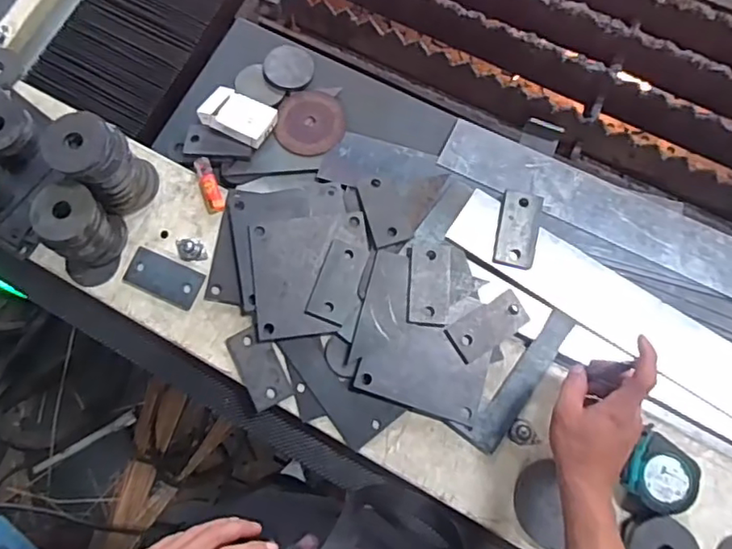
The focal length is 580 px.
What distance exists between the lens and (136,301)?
74.9 cm

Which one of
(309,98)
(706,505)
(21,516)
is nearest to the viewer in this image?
(706,505)

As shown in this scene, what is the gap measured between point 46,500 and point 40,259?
980 millimetres

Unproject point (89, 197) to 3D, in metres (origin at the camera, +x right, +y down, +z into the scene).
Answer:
(-0.317, -0.089, 0.643)

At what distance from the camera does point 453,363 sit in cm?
72.9

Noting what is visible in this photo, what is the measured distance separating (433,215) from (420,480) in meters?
0.32

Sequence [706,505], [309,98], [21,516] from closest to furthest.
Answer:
[706,505]
[309,98]
[21,516]

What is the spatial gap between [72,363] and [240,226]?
1.02 metres

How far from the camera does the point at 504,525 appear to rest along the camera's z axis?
71.5cm

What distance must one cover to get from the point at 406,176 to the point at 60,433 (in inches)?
48.12

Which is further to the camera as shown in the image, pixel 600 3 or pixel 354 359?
pixel 600 3

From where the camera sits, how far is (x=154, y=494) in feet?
4.82

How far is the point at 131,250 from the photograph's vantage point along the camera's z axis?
762 mm

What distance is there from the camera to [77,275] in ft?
2.45

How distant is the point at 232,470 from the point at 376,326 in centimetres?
95.2

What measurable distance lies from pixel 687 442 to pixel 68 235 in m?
0.76

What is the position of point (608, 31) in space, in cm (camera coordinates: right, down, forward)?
(35.9, -36.4, 85.7)

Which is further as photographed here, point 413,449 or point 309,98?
point 309,98

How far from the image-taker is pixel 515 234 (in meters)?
0.76

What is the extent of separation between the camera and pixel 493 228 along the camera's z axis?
0.77 m

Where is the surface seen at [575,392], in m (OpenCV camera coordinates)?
(0.213, 0.118, 0.629)

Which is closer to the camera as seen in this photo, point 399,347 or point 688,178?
point 399,347

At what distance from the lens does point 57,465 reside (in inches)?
58.38
